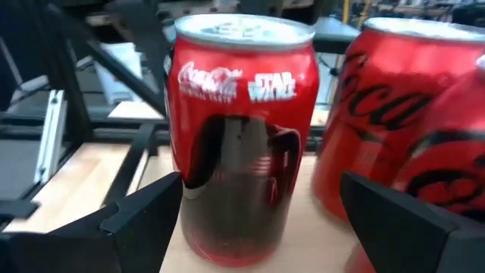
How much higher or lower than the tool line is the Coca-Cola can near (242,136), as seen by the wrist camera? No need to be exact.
up 3cm
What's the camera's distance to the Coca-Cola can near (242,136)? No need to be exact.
8cm
